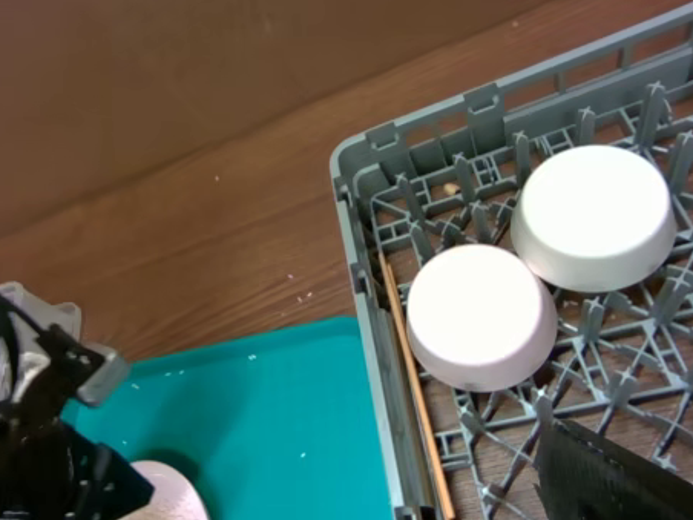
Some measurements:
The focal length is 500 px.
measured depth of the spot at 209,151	71 cm
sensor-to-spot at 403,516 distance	34 cm
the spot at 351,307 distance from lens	52 cm
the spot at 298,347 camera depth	52 cm
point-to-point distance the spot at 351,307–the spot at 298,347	7 cm
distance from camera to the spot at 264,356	53 cm
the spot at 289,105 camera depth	68 cm
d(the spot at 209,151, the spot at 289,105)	14 cm
